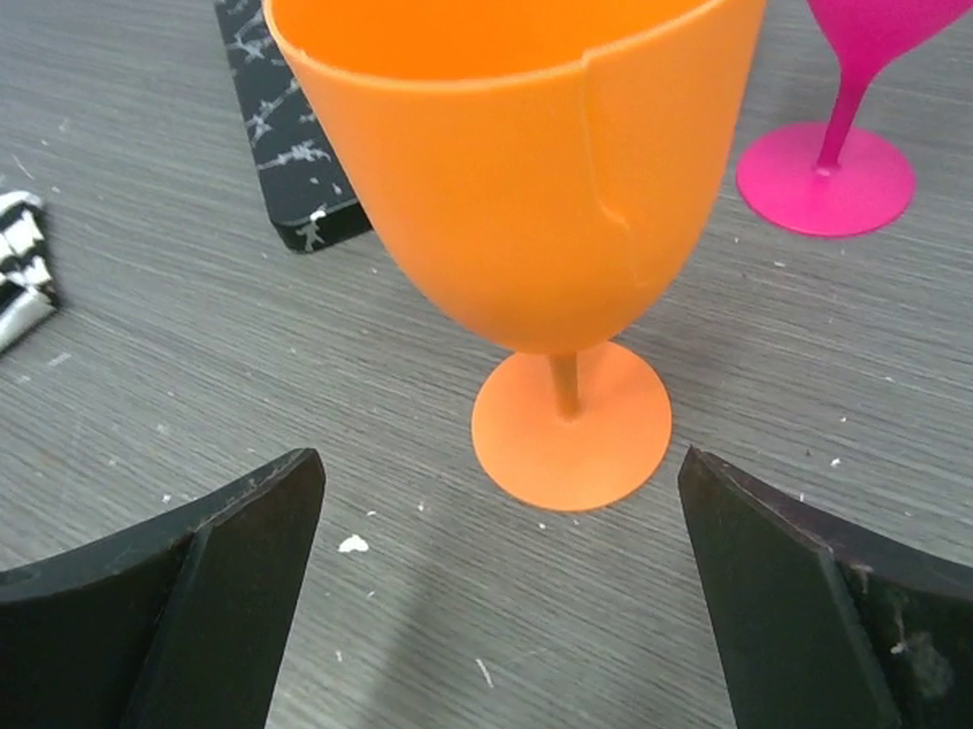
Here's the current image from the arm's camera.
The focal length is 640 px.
The remaining forward travel before the fingers are even with the striped cloth at column 29, row 300 is 5.5 in.
Measured sideways from the fingers, the position of the thin stem at column 851, row 87 is 5.3 in right.
The approach-axis offset between the TCP and the thin stem at column 851, row 87 is 6.4 in.
Horizontally, the striped cloth at column 29, row 300 is offset from the gripper to the left.
